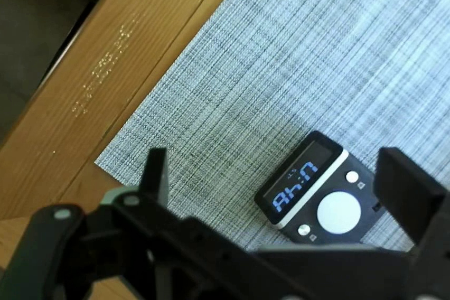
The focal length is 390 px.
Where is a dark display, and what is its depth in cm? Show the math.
Pixel: (297, 179)
Edge pixels: (272, 206), (326, 148)
Apparent size = sqrt((326 - 272)^2 + (206 - 148)^2) = 79 px
Actual size ≈ 7.5 cm
Depth = focal length * actual size / apparent size = 390 * 7.5 / 79 = 37.0 cm
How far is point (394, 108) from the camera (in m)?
0.41
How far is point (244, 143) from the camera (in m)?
0.41
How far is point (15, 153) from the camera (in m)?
0.41
